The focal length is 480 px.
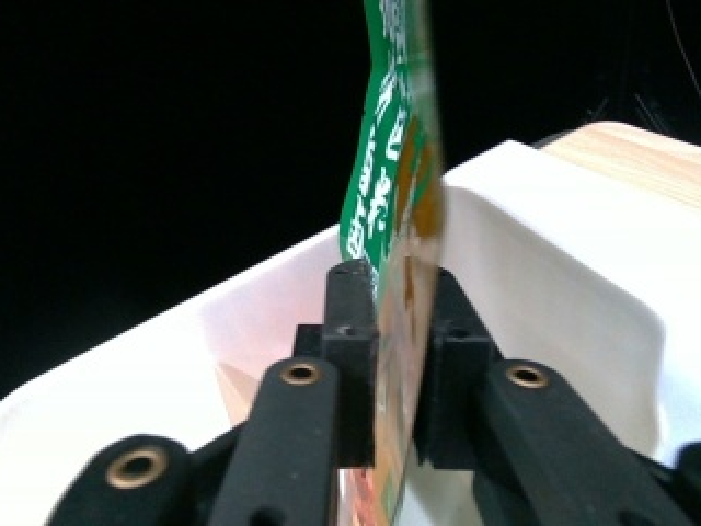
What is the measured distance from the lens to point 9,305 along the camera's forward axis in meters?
0.893

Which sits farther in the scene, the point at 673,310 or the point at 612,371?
the point at 673,310

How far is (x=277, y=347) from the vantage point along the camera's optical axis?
241mm

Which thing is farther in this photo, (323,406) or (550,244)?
(550,244)

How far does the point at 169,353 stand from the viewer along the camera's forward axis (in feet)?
0.706

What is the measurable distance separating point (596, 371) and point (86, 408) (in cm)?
21.8

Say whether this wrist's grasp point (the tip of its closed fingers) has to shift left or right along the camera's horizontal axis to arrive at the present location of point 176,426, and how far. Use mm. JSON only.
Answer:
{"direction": "left", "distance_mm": 95}

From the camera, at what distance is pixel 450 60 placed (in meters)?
1.047

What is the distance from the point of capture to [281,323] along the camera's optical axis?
23.5cm

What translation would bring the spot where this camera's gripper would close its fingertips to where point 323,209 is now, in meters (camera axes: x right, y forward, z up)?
(-0.068, 0.956, 0.129)

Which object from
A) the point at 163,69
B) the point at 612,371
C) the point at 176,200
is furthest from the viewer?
the point at 176,200

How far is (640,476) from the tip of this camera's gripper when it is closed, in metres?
0.067

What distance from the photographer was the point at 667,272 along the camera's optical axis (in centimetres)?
27.9

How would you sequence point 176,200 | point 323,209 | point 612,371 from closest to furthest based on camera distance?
point 612,371 → point 176,200 → point 323,209

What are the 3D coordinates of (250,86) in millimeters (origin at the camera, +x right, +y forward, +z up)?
(-182, 860, 321)

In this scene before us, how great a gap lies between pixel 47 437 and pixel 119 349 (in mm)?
50

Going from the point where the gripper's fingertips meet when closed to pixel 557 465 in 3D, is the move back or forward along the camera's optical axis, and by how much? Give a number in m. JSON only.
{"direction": "back", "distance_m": 0.059}

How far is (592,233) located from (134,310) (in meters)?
0.943

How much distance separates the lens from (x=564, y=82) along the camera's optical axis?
47.64 inches

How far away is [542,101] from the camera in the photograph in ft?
3.989

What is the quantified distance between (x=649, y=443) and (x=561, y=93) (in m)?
1.248

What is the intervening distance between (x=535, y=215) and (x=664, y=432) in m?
0.174

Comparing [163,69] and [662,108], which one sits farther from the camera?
[662,108]

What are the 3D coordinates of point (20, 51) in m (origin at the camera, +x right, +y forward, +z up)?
(-0.493, 0.693, 0.316)

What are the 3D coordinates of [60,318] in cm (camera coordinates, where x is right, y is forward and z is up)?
(-59.4, 95.2, -11.4)

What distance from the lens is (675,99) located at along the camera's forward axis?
1.171m

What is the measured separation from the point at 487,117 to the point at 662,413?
1.062m
